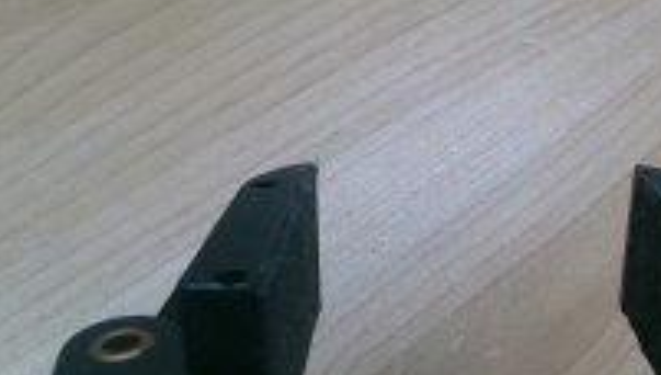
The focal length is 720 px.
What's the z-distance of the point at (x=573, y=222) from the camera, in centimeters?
15.3 cm from the camera.
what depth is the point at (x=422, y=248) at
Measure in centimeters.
It's roughly 15.0 cm from the lens.
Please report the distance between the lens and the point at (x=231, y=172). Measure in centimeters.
Depth: 16.0 cm.
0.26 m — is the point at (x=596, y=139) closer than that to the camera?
Yes
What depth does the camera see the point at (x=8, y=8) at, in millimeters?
It's 185 mm away.
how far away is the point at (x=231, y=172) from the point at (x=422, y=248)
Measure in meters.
Roughly 0.045 m.
